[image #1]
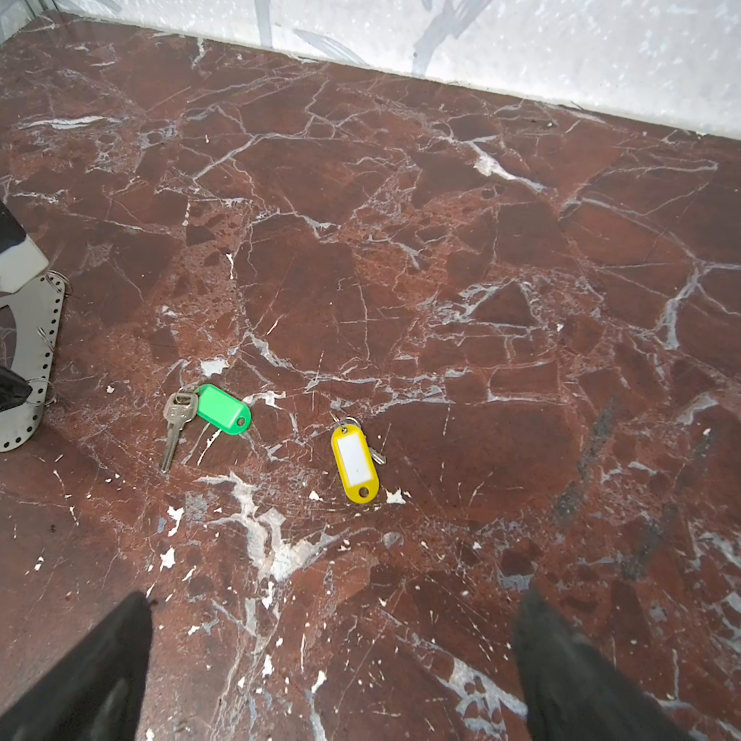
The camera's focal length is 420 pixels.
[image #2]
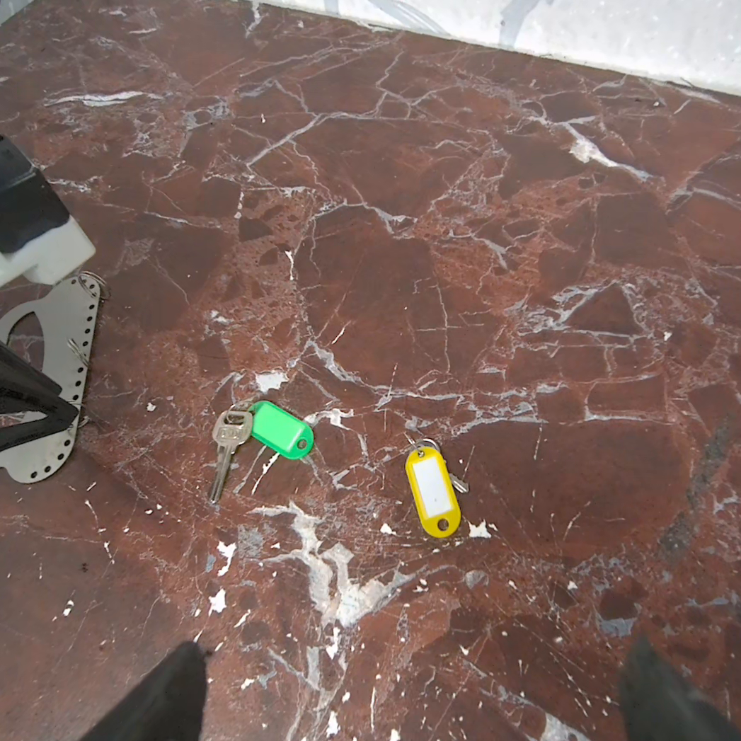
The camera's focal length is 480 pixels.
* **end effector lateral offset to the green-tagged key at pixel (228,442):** 10.5 cm to the left
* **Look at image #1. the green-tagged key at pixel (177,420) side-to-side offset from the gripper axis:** 10.2 cm to the left
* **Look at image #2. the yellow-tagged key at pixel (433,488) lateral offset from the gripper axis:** 1.7 cm to the right
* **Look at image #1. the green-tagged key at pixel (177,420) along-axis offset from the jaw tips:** 18.6 cm
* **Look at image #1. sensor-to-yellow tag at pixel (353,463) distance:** 26.6 cm
